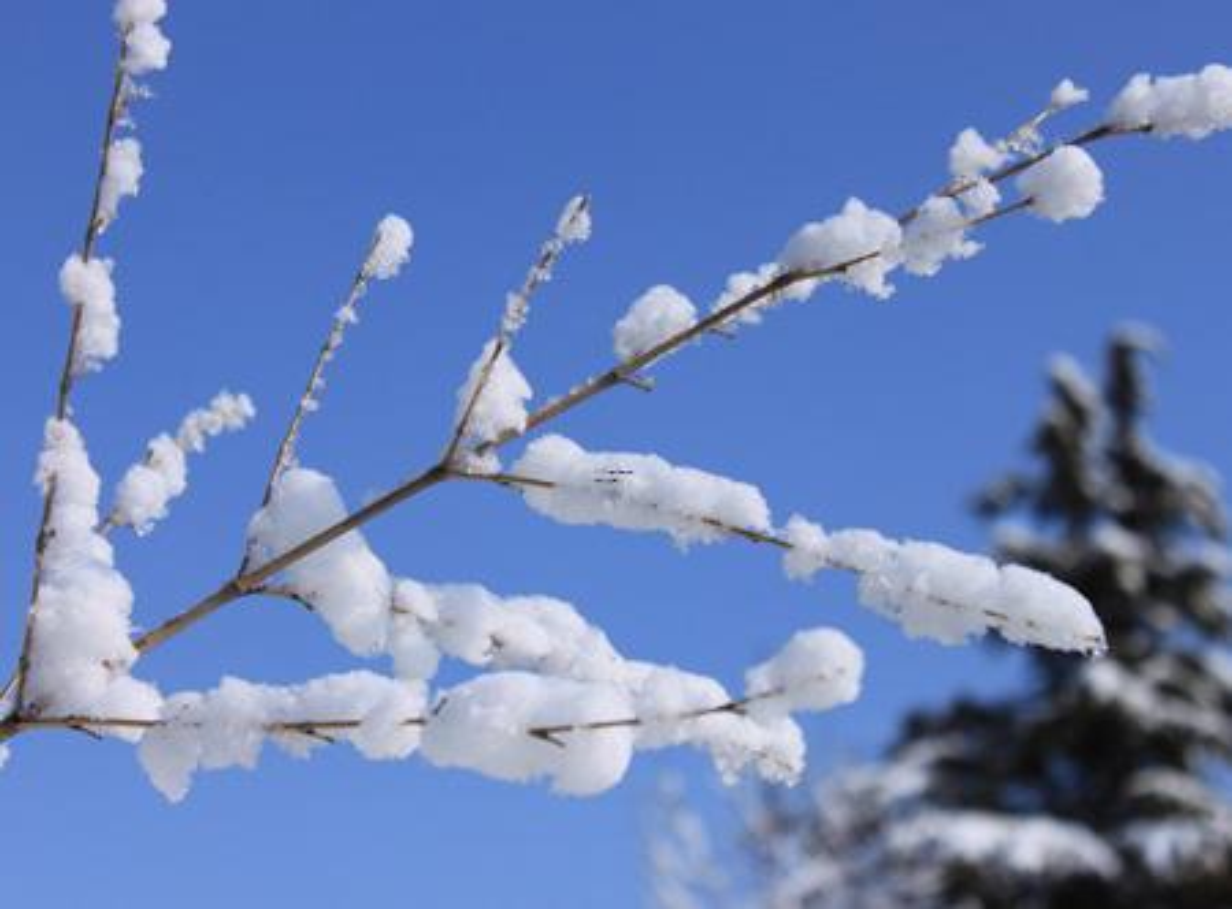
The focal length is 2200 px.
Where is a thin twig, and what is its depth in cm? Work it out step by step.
Pixel: (546, 414)
Edge pixels: (135, 644), (1145, 127)
Apparent span = sqrt((1145 - 135)^2 + (644 - 127)^2) = 1135 px
True span ≈ 20.6 cm
Distance from the camera = focal length * true span / apparent span = 2200 * 20.6 / 1135 = 39.9 cm
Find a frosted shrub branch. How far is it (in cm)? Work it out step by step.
Pixel: (343, 318)
Edge pixels: (261, 502), (401, 220)
Apparent span = sqrt((401 - 261)^2 + (502 - 220)^2) = 315 px
True span ≈ 6.4 cm
Distance from the camera = focal length * true span / apparent span = 2200 * 6.4 / 315 = 44.7 cm
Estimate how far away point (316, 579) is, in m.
0.41
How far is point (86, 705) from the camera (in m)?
0.40
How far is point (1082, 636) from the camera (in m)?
0.38
